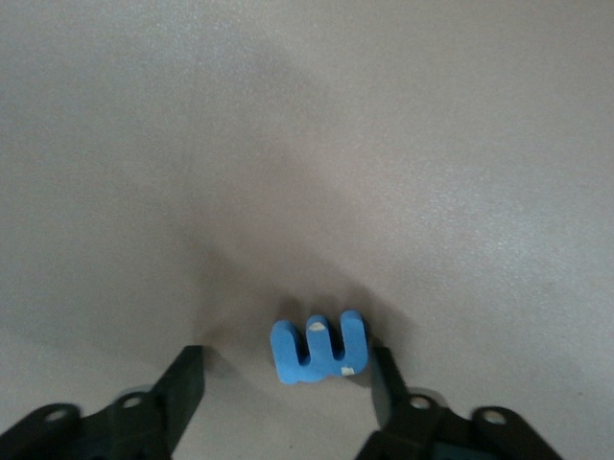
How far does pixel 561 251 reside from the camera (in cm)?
13.7

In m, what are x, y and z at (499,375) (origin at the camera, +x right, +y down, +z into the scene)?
(0.075, 0.056, 0.146)

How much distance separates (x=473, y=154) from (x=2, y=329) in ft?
0.641

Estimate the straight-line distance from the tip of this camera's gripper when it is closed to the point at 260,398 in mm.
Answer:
17

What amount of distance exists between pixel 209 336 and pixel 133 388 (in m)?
0.040

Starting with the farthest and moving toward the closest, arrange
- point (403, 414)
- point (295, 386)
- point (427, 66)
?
point (295, 386)
point (427, 66)
point (403, 414)

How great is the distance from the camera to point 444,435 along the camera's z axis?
0.338 feet

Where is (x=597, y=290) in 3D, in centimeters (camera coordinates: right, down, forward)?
(10.8, 2.1, 13.9)

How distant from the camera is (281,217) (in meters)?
0.137

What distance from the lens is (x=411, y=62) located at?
0.414 feet

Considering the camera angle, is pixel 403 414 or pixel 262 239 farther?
pixel 262 239

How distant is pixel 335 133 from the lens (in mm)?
131

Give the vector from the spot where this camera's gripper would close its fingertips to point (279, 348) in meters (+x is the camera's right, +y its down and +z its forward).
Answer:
(-0.001, -0.019, -0.024)

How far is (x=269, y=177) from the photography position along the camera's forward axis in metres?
0.135

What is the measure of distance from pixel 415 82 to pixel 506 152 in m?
0.041

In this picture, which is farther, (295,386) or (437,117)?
(295,386)

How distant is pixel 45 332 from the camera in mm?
149

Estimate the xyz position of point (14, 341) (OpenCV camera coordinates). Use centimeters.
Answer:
(-12.0, 4.4, 15.0)

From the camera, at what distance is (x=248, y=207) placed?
137 millimetres

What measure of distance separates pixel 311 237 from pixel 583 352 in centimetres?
11.6

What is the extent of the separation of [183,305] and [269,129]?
0.075 meters

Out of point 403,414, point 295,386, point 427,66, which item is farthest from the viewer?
point 295,386

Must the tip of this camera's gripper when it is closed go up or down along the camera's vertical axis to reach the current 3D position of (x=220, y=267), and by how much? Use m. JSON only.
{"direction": "up", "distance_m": 0.049}

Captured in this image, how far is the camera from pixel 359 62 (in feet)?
0.416

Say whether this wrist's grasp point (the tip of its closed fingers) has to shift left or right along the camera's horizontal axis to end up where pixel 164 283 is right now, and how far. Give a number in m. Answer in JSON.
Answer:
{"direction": "left", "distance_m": 0.046}

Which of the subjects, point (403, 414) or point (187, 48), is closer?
point (403, 414)

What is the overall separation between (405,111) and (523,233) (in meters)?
0.062
